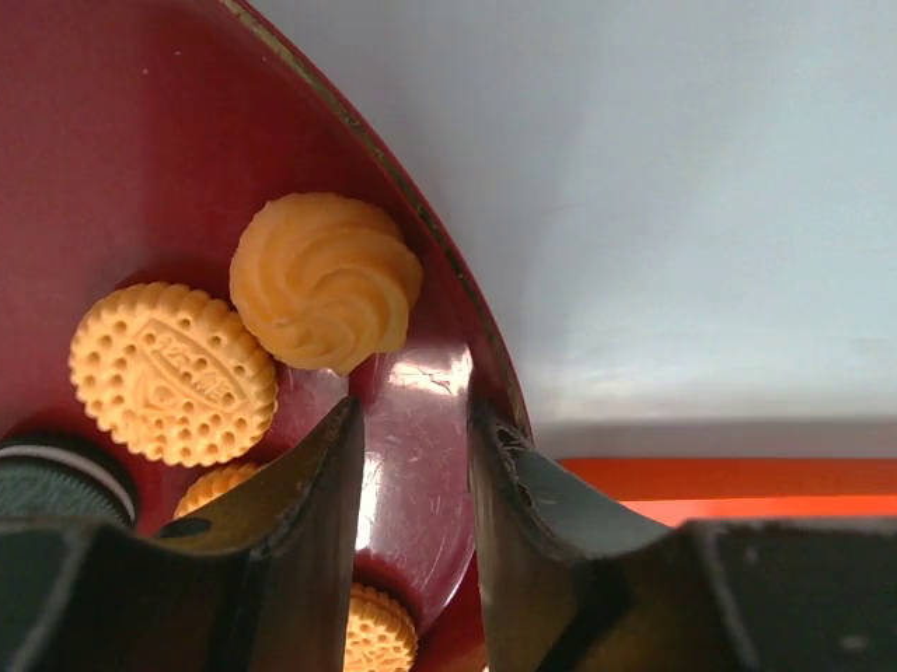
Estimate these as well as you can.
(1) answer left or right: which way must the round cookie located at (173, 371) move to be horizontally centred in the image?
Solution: right
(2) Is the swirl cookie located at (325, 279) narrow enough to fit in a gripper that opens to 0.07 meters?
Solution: yes
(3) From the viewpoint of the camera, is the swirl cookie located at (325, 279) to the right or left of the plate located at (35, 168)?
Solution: right
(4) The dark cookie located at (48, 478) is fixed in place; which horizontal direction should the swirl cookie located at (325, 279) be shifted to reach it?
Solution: left
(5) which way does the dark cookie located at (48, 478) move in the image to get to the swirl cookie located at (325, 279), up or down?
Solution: up
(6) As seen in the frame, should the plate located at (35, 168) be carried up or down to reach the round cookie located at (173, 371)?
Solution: down
